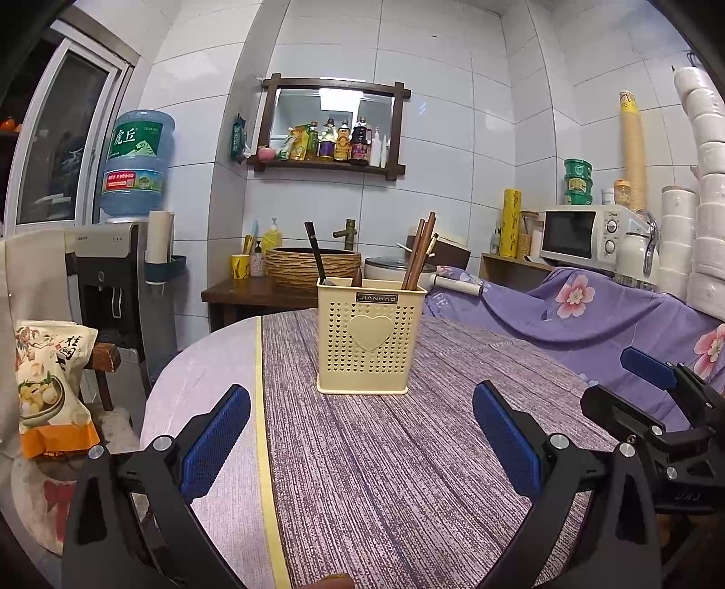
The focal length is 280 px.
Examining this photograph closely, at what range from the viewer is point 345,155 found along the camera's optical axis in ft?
3.85

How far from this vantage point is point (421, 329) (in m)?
0.70

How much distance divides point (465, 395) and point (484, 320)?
581 millimetres

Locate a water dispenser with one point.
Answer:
(121,272)

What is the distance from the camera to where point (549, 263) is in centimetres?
103.6

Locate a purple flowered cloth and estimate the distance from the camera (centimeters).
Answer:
[590,313], 65.0 centimeters

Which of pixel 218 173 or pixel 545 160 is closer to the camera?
pixel 218 173

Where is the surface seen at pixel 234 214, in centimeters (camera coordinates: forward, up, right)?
(114.1, 41.8, -59.3)

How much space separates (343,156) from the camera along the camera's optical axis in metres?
1.17

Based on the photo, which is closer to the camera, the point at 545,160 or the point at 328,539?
the point at 328,539

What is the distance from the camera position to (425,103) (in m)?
1.21

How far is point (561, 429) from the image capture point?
28.8 centimetres

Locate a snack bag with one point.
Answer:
(49, 386)

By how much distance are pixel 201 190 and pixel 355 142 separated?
0.72 metres

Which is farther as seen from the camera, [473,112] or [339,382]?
[473,112]

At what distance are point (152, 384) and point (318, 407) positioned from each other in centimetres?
79.7

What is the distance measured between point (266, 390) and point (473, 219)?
140.8 cm

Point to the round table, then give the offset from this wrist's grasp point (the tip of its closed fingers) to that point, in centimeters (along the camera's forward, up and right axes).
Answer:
(384, 475), offset (10.6, -13.3, 2.2)

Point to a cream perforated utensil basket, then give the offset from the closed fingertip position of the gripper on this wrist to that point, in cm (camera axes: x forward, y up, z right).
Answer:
[369, 337], offset (23.2, -0.8, 0.9)

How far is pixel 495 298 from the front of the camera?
934mm

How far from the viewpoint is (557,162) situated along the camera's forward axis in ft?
3.24

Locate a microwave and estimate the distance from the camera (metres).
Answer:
(583, 234), 0.798 metres

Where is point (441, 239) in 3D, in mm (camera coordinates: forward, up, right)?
(1162, 286, 345)
